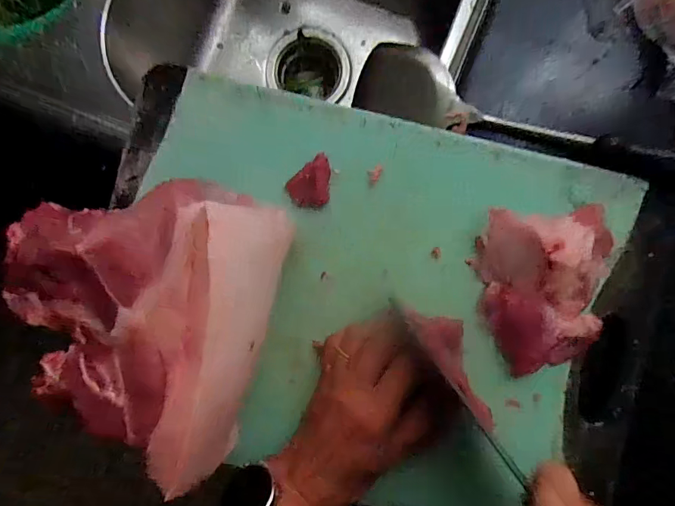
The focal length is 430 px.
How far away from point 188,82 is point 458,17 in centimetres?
24.4

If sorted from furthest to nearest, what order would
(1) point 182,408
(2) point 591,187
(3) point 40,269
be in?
1. (2) point 591,187
2. (3) point 40,269
3. (1) point 182,408

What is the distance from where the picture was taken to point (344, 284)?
13.67 inches

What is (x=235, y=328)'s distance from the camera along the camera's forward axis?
273 mm

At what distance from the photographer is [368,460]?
283 millimetres

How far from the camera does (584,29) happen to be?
0.347 meters

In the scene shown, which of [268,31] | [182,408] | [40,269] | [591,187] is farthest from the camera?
[268,31]

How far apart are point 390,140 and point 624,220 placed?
0.192m

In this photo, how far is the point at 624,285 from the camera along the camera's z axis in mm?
335

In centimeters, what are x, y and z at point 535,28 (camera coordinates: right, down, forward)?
(16.5, -18.7, 35.7)

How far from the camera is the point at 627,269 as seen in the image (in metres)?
0.335

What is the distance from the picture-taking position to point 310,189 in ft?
1.096

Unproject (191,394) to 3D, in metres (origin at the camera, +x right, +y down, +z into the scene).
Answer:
(-0.084, 0.082, 0.247)

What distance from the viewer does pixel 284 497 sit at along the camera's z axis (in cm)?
28.5

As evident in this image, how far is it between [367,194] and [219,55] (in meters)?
0.342

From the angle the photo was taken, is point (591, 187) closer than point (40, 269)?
No

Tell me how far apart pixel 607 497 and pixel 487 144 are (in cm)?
28.6

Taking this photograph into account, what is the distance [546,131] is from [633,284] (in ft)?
0.451

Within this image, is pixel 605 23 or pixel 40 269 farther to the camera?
pixel 605 23

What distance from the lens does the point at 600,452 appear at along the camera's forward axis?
333 mm

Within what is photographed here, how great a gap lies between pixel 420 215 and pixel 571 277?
0.381ft

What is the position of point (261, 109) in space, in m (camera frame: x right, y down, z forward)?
(-0.060, -0.115, 0.344)

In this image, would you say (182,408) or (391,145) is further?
(391,145)
